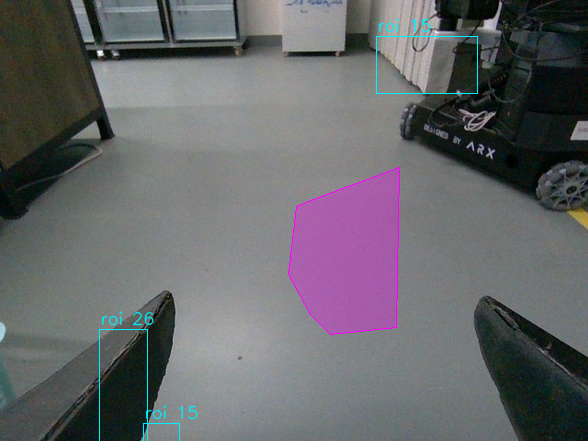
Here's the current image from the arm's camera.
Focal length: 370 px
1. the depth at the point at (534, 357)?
About 3.1 inches
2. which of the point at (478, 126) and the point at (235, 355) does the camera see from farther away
The point at (478, 126)
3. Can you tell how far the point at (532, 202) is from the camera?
About 46.6 inches
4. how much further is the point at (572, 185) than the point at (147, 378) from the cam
About 38.5 inches
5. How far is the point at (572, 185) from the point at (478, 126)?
About 13.7 inches
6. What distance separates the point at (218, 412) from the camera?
About 24.3 inches
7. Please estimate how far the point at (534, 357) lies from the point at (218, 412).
About 25.2 inches
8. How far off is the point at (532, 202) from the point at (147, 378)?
About 54.0 inches
